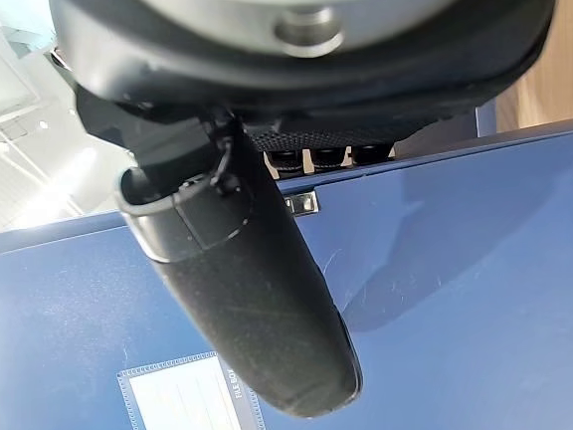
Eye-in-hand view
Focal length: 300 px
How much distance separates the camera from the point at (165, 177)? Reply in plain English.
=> The depth of the point at (165, 177) is 6.1 centimetres.
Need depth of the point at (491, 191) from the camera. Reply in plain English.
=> The depth of the point at (491, 191) is 13.1 centimetres.
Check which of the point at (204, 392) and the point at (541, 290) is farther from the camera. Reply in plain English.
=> Looking at the point at (204, 392) and the point at (541, 290), the one further back is the point at (204, 392).
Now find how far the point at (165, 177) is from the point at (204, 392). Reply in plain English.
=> Between the point at (204, 392) and the point at (165, 177), the distance is 14.8 centimetres.
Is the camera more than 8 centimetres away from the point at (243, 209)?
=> No.
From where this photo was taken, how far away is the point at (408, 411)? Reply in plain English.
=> Measured from the camera, the point at (408, 411) is 15.6 centimetres away.
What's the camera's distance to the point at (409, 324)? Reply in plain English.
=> The camera is separated from the point at (409, 324) by 14.8 centimetres.
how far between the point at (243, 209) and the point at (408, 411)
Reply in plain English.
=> The distance separating the point at (243, 209) and the point at (408, 411) is roughly 16.1 centimetres.
